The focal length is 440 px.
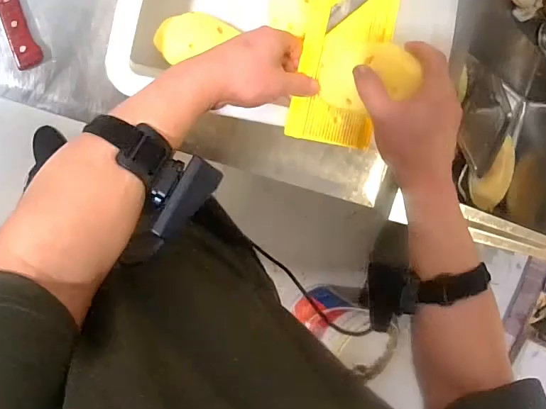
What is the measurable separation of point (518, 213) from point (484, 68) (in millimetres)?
554

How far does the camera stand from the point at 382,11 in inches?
17.30

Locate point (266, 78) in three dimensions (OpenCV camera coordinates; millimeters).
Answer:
(-6, -108, 362)

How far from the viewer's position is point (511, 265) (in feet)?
4.29

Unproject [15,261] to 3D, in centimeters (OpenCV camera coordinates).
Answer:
(-15.5, 3.7, 22.7)

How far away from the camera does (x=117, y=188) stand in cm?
28.1

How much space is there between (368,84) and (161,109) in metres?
0.18

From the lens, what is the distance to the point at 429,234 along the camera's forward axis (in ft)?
1.19

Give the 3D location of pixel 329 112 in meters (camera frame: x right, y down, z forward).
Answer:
(0.059, -0.096, 0.447)

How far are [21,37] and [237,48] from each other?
244 mm

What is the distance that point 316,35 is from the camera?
0.41 metres

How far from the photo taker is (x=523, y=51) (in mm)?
1088

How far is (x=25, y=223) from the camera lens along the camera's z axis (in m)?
0.24

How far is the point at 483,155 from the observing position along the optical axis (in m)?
1.09

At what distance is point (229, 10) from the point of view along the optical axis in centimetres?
50.8
